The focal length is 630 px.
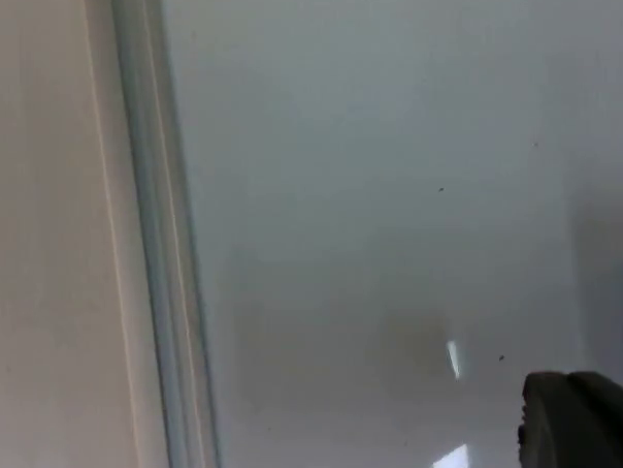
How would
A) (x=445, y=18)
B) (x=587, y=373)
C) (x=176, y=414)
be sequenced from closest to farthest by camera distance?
(x=587, y=373), (x=176, y=414), (x=445, y=18)

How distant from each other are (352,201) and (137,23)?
0.067m

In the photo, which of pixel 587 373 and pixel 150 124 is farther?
pixel 150 124

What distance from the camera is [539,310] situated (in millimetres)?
164

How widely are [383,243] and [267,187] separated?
0.032 meters

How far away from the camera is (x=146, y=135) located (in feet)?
0.500

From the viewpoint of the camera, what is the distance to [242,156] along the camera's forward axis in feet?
0.509

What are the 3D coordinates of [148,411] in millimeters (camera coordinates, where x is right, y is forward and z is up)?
(-38, 146, -41)

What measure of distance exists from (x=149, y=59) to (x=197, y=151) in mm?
25

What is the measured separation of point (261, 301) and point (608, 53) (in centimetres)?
11.6

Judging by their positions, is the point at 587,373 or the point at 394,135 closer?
the point at 587,373

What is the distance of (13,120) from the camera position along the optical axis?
0.149 metres

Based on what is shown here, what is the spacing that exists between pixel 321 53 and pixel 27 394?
4.19 inches

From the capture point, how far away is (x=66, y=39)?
6.00 inches

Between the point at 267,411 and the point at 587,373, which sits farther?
the point at 267,411

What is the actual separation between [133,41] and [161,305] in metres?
0.063

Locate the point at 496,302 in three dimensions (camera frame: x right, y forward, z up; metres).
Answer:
(0.047, 0.162, -0.017)

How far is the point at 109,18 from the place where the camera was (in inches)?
6.06

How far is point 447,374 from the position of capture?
15.8cm

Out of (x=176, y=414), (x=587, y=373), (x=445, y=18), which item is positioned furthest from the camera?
(x=445, y=18)

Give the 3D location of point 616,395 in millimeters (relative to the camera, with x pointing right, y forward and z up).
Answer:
(51, 105, -27)

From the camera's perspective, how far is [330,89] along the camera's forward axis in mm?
161

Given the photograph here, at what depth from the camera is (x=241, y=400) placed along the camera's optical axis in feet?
0.490
